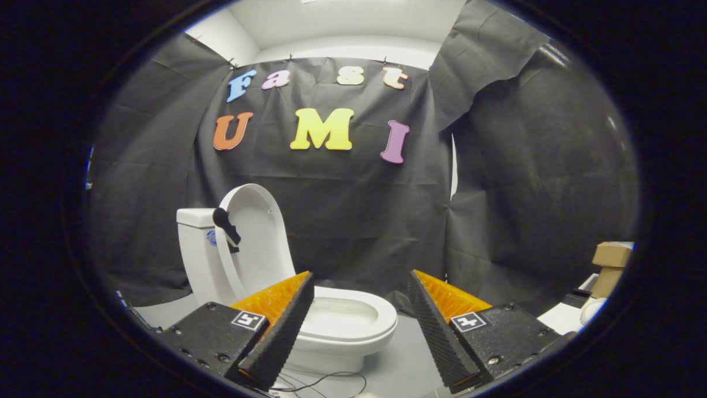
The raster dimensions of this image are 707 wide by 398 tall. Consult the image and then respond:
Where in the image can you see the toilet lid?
(257, 240)

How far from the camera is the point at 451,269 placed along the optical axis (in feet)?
2.891

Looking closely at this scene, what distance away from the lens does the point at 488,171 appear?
628 mm

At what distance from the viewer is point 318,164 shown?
1108mm

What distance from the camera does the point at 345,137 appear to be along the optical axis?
42.97 inches

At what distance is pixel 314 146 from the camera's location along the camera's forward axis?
1.098m

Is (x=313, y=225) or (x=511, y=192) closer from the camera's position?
(x=511, y=192)

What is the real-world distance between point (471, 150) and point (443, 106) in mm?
400

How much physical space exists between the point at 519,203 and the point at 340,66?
1.498 metres

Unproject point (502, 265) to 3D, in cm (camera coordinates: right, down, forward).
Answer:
(56.3, 29.3, 49.2)

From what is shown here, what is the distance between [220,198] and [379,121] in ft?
4.037

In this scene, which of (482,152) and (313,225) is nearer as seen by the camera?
(482,152)

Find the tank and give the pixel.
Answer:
[194, 250]

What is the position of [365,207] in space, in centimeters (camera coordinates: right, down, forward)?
(7.3, 6.2, 115.5)

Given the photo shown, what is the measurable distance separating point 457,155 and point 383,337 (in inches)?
41.01

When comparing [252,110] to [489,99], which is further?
[252,110]

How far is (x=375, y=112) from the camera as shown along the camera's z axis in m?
1.096

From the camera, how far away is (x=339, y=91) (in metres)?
1.082

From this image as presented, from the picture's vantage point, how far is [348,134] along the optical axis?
1099 mm
